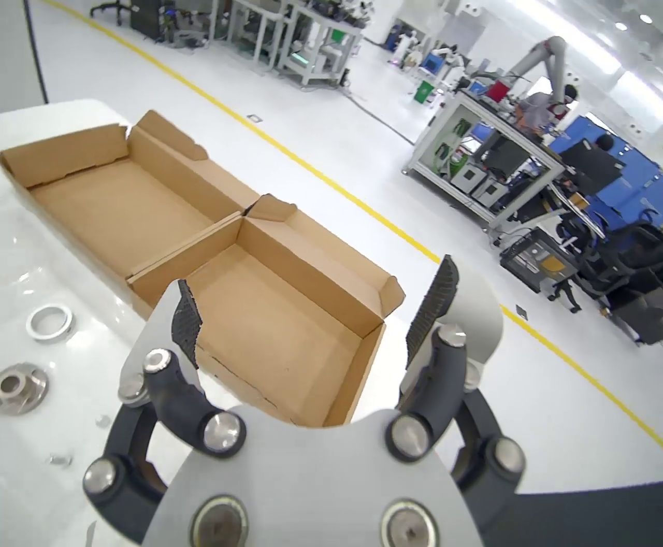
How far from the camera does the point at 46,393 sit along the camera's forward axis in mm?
259

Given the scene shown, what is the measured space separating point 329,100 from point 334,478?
405.8cm

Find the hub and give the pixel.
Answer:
(20,387)

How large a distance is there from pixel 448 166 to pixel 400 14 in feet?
17.094

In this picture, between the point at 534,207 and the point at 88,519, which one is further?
the point at 534,207

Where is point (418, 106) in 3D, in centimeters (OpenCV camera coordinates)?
(200.4, -322.6, 484.3)

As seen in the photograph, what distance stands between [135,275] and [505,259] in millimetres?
2967

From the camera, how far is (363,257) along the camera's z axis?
2.135ft

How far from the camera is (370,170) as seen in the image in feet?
8.245

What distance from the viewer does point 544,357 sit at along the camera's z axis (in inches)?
71.28

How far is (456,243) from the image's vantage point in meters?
2.298

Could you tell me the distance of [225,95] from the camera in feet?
7.725

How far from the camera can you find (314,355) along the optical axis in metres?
0.406

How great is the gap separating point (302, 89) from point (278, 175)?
2127 millimetres

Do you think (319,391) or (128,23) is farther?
(128,23)

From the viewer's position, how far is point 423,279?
5.890 ft

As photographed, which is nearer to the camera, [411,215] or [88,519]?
[88,519]

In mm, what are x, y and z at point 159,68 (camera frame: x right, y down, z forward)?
(-1475, -1833, 2189)
